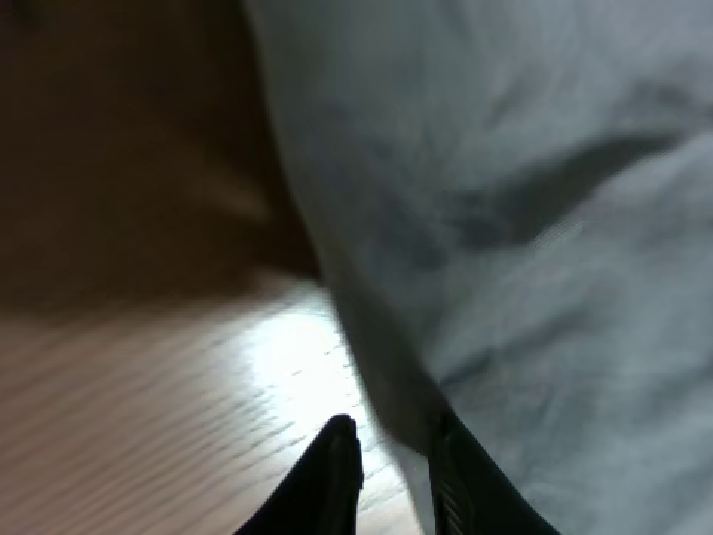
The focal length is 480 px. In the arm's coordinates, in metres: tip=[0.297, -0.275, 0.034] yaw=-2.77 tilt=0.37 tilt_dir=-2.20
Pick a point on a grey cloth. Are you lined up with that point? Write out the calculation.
Grey cloth: at (578, 162)
Going straight down, the gripper lands at: (345, 353)
Offset right in the picture ≈ 0.069 m
Offset up in the picture ≈ 0.050 m
Picture right, in the arm's axes = (cos(yaw), sin(yaw)) = (cos(-2.77), sin(-2.77)) = (-0.932, -0.363)
Picture up, in the arm's axes = (-sin(yaw), cos(yaw)) = (0.363, -0.932)
Move = offset right * picture right + offset up * picture up = 0.069 * (-0.932, -0.363) + 0.050 * (0.363, -0.932) = (-0.046, -0.072) m
Target = tip + move = (0.297, -0.275) + (-0.046, -0.072) = (0.251, -0.347) m
Distance to move = sqrt((-0.046)^2 + (-0.072)^2) = 0.085 m
Lined up (within 0.02 m)? 0.085 >= 0.02, so no
